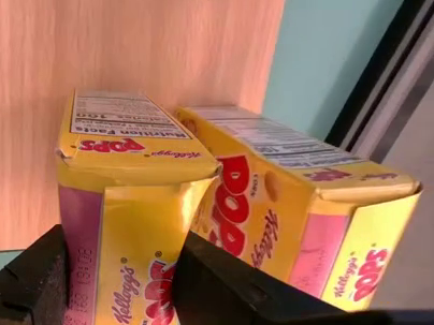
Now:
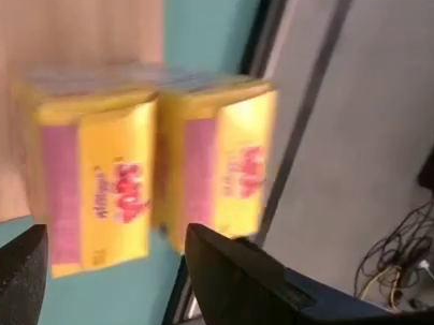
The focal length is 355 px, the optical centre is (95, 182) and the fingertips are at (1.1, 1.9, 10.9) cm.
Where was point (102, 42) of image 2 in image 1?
[201, 81]
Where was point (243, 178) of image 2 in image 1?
[358, 281]
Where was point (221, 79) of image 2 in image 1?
[351, 162]
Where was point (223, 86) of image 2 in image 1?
[359, 176]
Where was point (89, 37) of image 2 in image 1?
[189, 73]
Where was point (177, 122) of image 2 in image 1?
[299, 211]
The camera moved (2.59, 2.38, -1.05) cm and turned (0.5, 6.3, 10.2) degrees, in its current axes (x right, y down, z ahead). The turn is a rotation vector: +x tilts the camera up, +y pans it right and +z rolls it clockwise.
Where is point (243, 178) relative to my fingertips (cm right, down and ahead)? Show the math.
In image 1: (358, 281)
Lens distortion: small
Without the rotation = (358, 281) rotated by (-0.5, -6.3, -10.2) degrees = (315, 236)
Parallax in x = 315 - 243 = 72 px
Pixels from centre = 315 - 95 = 220 px
Depth = (focal length * move right - pixels from centre * move ahead) / parallax = (355 * 2.59 - 220 * (-1.05)) / 72 = (919.45 - (-231)) / 72 = 1150.45 / 72 = 16.0 cm
Right of the camera = (x - centre x) * depth / focal length = (243 - 95) * 16.0 / 355 = 6.7 cm
Down from the camera = (y - centre y) * depth / focal length = (178 - 182) * 16.0 / 355 = -0.2 cm
From the fingertips = (right, down, depth) - fingertips = (6.7, -0.2, 16.0) - (1.1, 1.9, 10.9) = (5.6, -2.1, 5.1) cm
Between the fingers? no
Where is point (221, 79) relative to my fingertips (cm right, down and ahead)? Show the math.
In image 1: (351, 162)
Lens distortion: small
Without the rotation = (351, 162) rotated by (-0.5, -6.3, -10.2) degrees = (289, 128)
Parallax in x = 289 - 221 = 68 px
Pixels from centre = 289 - 95 = 194 px
Depth = (focal length * move right - pixels from centre * move ahead) / parallax = (355 * 2.59 - 194 * (-1.05)) / 68 = (919.45 - (-203.7)) / 68 = 1123.15 / 68 = 16.5 cm
Right of the camera = (x - centre x) * depth / focal length = (221 - 95) * 16.5 / 355 = 5.9 cm
Down from the camera = (y - centre y) * depth / focal length = (79 - 182) * 16.5 / 355 = -4.8 cm
From the fingertips = (right, down, depth) - fingertips = (5.9, -4.8, 16.5) - (1.1, 1.9, 10.9) = (4.8, -6.7, 5.6) cm
Between the fingers? no
